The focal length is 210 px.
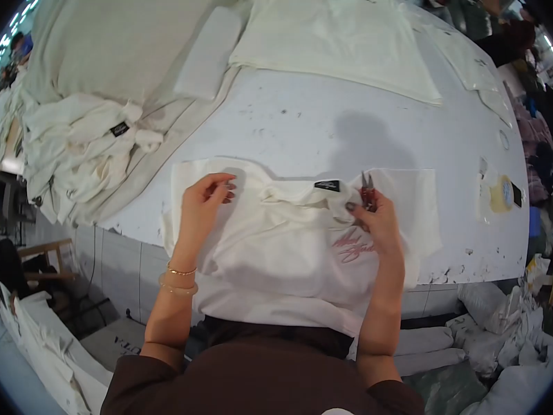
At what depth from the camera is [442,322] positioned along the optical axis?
38.48 inches

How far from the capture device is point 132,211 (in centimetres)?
39.0

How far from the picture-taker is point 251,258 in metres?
0.374

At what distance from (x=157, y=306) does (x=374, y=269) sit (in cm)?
40.6

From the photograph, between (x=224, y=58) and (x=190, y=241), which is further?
(x=224, y=58)

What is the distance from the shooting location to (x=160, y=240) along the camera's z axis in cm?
39.1

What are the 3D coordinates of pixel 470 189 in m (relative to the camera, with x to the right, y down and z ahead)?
(0.533, -0.048, 0.396)

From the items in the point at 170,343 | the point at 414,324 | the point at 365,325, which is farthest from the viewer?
the point at 414,324

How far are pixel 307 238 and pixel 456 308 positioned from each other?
169.2 cm

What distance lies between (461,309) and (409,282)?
1.495m

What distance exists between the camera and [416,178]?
15.69 inches

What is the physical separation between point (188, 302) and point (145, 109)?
41.5 cm

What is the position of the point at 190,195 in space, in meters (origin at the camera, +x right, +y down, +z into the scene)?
(-0.132, -0.018, 0.305)

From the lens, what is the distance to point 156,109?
0.389 m

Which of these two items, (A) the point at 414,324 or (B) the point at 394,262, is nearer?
(B) the point at 394,262

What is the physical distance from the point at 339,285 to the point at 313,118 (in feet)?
1.131

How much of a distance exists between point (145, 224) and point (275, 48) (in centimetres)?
51.1

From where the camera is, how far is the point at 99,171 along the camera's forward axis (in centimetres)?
33.7

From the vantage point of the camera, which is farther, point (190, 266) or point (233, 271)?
point (233, 271)

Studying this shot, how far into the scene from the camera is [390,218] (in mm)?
318

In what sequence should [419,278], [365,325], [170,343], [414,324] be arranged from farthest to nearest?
1. [414,324]
2. [419,278]
3. [365,325]
4. [170,343]

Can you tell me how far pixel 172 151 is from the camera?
0.401 metres

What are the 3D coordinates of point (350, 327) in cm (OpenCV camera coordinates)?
(16.3, 26.4, 39.5)
